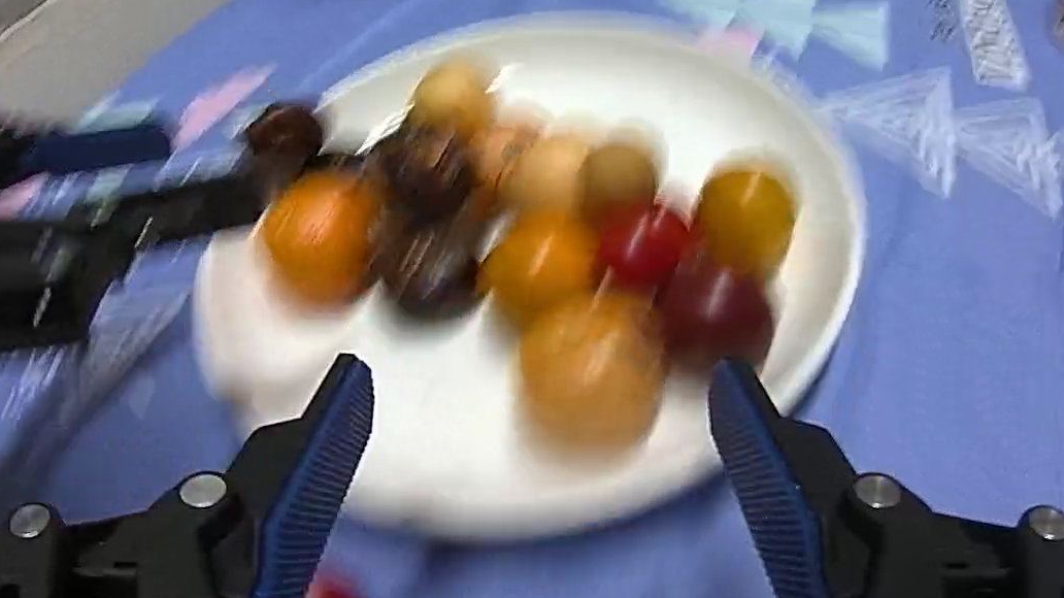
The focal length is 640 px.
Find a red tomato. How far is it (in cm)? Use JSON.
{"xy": [642, 242], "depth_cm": 19.1}
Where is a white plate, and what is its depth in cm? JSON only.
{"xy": [447, 462], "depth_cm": 18.6}
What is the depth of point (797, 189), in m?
0.233
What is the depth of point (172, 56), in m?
0.476
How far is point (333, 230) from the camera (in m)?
0.225
